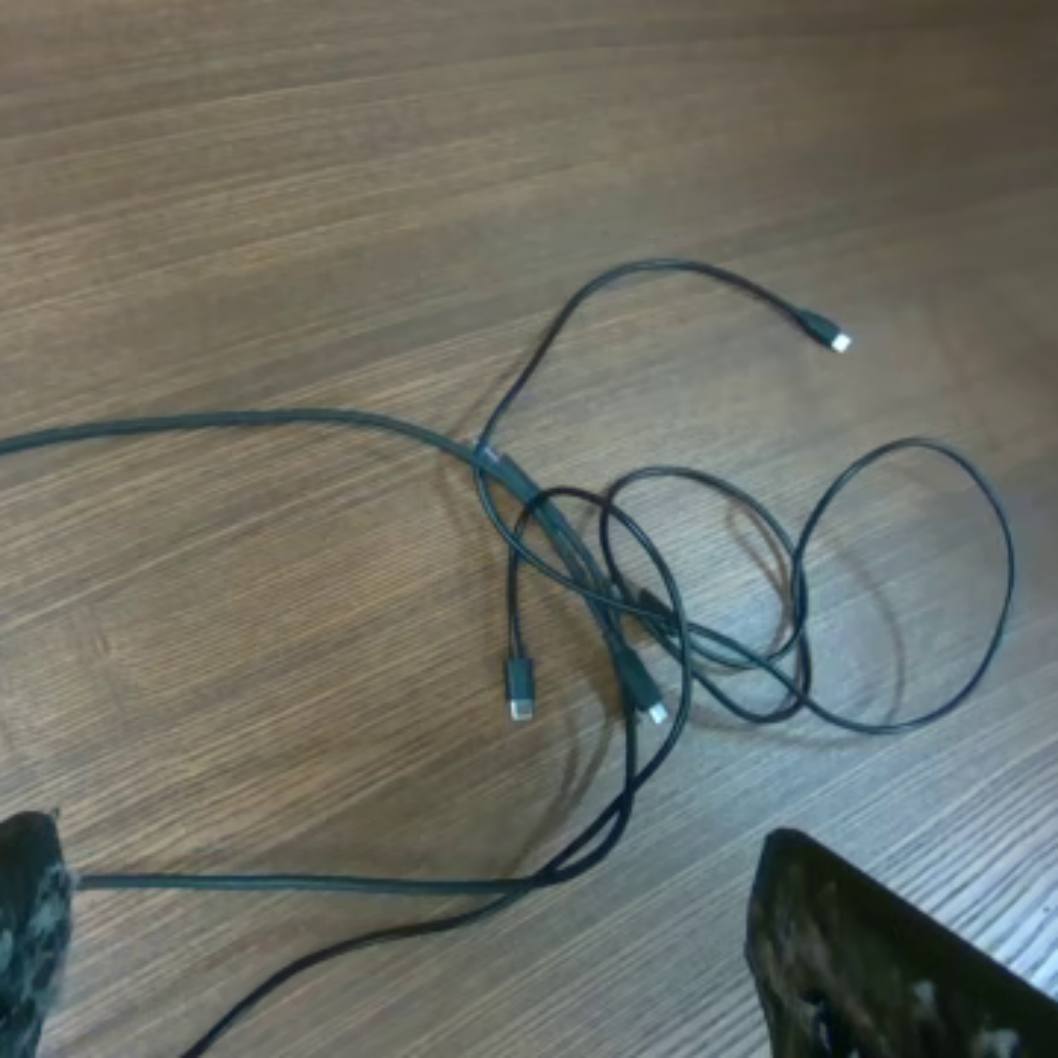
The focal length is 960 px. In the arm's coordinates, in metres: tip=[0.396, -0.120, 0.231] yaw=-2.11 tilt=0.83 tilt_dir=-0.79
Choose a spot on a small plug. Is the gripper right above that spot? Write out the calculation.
Small plug: pixel (521, 689)
Going straight down, the gripper lands at: (221, 865)
Gap right in the picture ~ 0.108 m
Gap up in the picture ~ 0.066 m
Picture right, in the arm's axes = (cos(yaw), sin(yaw)) = (cos(-2.11), sin(-2.11)) = (-0.513, -0.858)
Picture up, in the arm's axes = (-sin(yaw), cos(yaw)) = (0.858, -0.513)
Move = gap right * picture right + gap up * picture up = 0.108 * (-0.513, -0.858) + 0.066 * (0.858, -0.513) = (0.001, -0.127) m
Goal = tip + move = (0.396, -0.120) + (0.001, -0.127) = (0.397, -0.247) m
Length of the move = sqrt(0.001**2 + (-0.127)**2) = 0.127 m
Lined up (within 0.02 m)? 0.127 >= 0.02, so no
